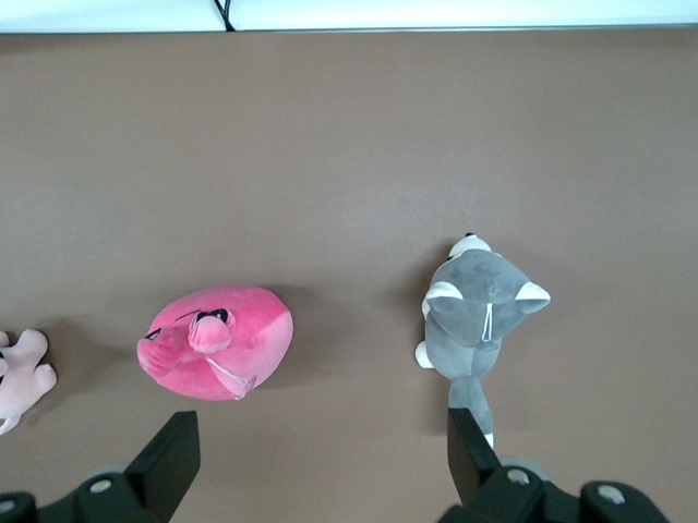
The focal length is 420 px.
| sideways offset of the pink toy at (219, 340) from fingertips | left by 12.3 cm |
| the plush at (478, 299) lateral side | right |
| fingertip plane to the pink toy at (219, 340) | 27.0 cm |
| the plush at (478, 299) depth from viewpoint | 47.0 cm |
